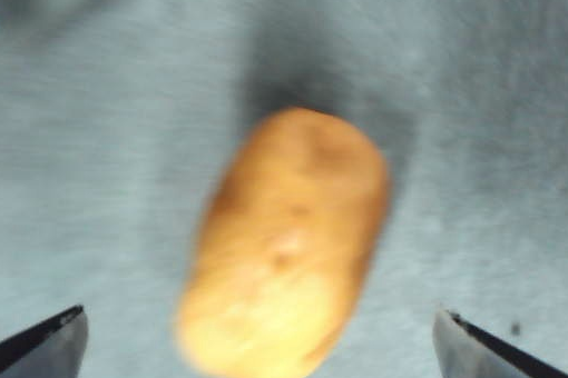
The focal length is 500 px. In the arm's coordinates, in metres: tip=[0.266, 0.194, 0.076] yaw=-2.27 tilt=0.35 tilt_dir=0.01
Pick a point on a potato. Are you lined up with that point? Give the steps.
Potato: pixel (286, 249)
Going straight down, the gripper lands at: (282, 304)
Error right in the picture ≈ 0.001 m
Error up in the picture ≈ 0.016 m
Picture right, in the arm's axes = (cos(yaw), sin(yaw)) = (cos(-2.27), sin(-2.27)) = (-0.644, -0.765)
Picture up, in the arm's axes = (-sin(yaw), cos(yaw)) = (0.765, -0.644)
Move = error right * picture right + error up * picture up = 0.001 * (-0.644, -0.765) + 0.016 * (0.765, -0.644) = (0.012, -0.011) m
Target = tip + move = (0.266, 0.194) + (0.012, -0.011) = (0.278, 0.183) m
Distance to move = sqrt(0.012^2 + (-0.011)^2) = 0.016 m
Lined up (within 0.02 m)? 0.016 < 0.02, so yes
